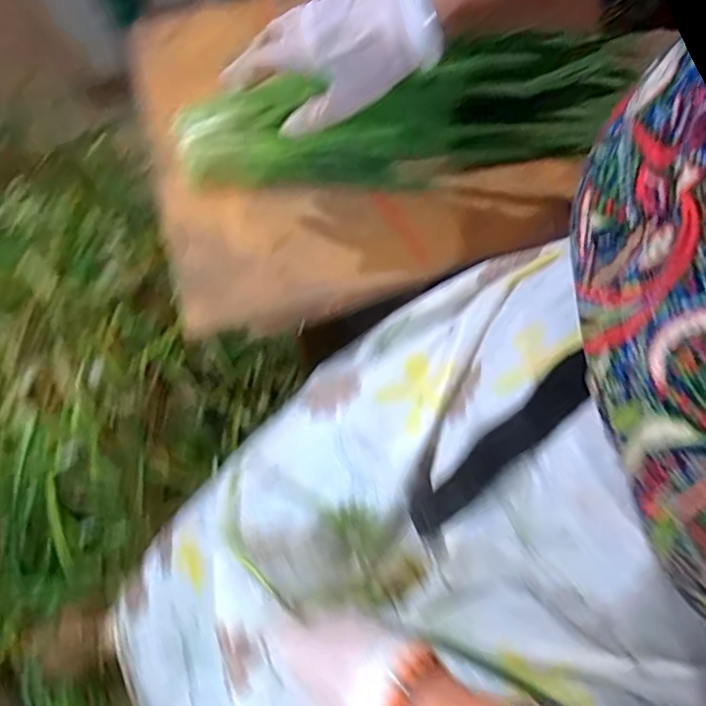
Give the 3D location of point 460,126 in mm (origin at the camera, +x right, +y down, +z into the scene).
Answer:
(104, -220, 578)

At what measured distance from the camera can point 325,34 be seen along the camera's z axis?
39.8 centimetres

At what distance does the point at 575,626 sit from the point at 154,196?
0.99 meters

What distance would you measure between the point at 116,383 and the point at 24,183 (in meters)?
0.51

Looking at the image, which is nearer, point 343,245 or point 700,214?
point 700,214

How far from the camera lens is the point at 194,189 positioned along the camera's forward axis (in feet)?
1.86

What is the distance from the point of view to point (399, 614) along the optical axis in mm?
475

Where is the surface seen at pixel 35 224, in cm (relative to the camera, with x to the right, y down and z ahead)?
(-53.1, -21.5, 99.7)

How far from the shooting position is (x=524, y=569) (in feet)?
1.35

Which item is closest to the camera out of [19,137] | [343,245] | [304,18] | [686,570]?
[686,570]

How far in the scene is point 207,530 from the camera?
517 mm

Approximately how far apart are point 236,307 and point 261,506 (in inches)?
6.93

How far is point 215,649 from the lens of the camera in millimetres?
544

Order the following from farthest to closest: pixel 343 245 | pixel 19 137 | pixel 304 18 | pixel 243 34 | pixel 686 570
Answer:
pixel 19 137 → pixel 243 34 → pixel 343 245 → pixel 304 18 → pixel 686 570

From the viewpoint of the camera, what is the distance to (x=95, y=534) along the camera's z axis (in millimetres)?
807

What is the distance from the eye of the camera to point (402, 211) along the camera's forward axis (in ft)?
1.83

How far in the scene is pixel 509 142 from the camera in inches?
22.99

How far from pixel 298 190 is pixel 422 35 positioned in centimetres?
21.0

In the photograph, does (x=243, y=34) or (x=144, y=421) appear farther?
(x=144, y=421)

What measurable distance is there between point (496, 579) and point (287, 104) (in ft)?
1.46

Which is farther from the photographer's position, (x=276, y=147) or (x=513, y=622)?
(x=276, y=147)

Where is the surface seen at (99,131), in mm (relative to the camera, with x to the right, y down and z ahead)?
(-481, -421, 1131)

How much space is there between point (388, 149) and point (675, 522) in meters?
0.45
